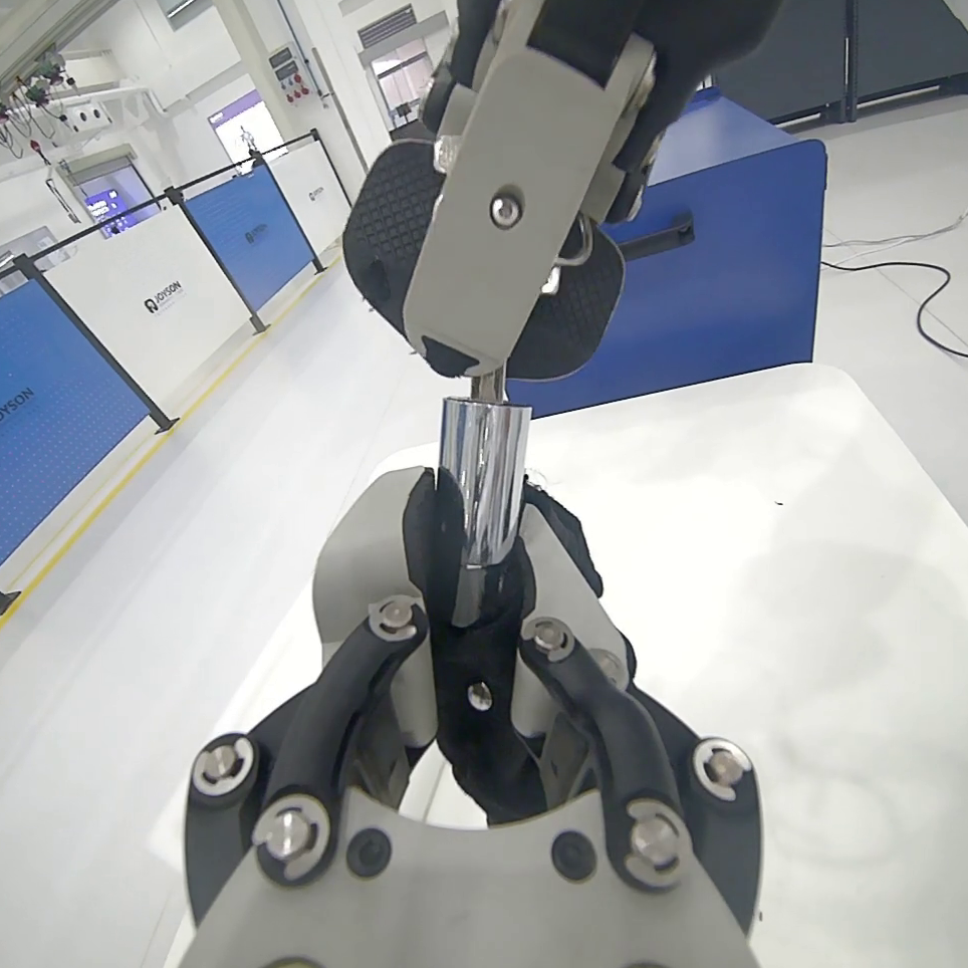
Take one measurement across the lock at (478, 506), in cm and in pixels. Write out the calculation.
Real size ≈ 3.6 cm
Opposite edges: (473, 569), (488, 400)
Size in pixels = √((488 - 473)² + (569 - 400)²) = 170 px
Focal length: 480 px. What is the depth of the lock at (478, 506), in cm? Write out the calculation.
Depth = focal length × real size / size in pixels = 480 × 3.6 / 170 = 10.2 cm
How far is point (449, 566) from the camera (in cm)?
10.6
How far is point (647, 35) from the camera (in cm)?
6.4
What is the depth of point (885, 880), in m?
0.231
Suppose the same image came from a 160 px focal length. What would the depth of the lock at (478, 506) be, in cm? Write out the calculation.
Depth = focal length × real size / size in pixels = 160 × 3.6 / 170 = 3.4 cm
